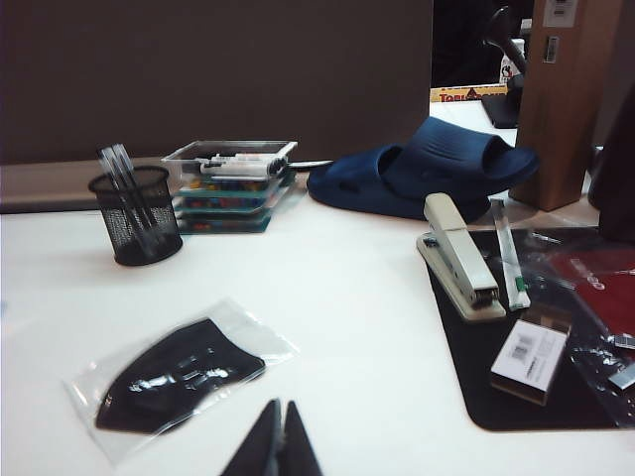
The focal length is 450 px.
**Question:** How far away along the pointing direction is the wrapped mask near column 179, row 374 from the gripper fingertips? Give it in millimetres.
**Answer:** Roughly 195 mm.

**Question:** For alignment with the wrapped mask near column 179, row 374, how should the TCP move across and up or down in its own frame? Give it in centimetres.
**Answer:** Shift 11.4 cm to the left and 21.1 cm down.

